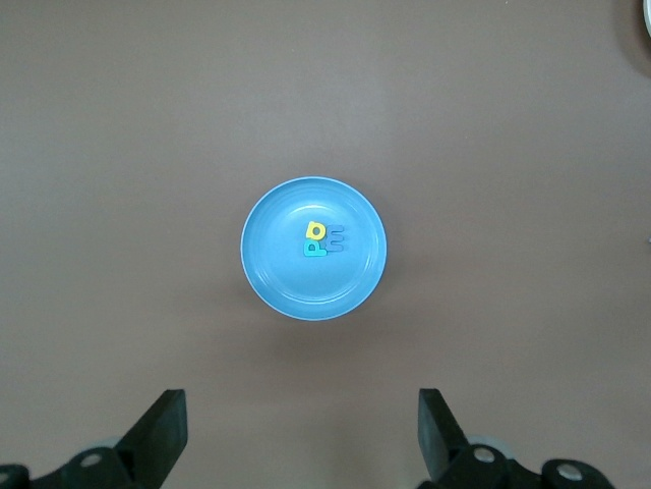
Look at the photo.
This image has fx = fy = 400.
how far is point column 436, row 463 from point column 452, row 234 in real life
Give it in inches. about 18 in
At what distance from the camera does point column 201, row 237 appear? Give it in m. about 0.55 m
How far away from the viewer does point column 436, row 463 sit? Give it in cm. about 13 cm
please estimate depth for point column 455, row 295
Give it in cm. about 57 cm
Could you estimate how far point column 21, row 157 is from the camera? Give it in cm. about 53 cm
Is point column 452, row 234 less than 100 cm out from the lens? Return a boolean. true
